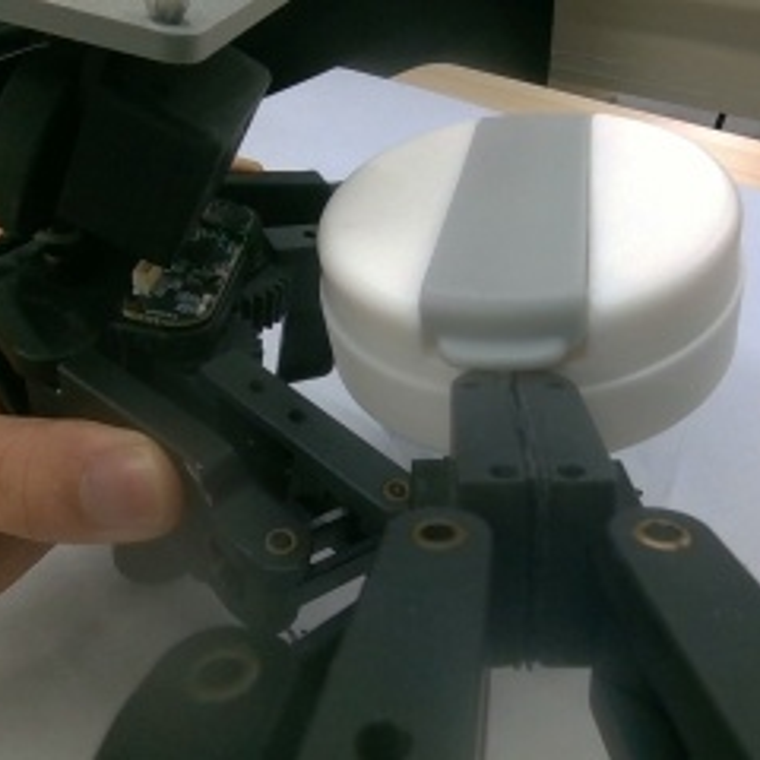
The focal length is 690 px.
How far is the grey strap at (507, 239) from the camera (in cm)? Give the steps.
Actual size ≈ 2.2 cm
Endpoints: (439, 239), (588, 241)
Size in the image = √((588 − 439)² + (241 − 239)²) = 149 px
Distance = focal length × actual size ÷ size in the image = 690 × 2.2 ÷ 149 = 10.2 cm
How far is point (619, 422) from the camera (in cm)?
10.3
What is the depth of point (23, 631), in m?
0.20
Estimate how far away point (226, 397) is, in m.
0.12
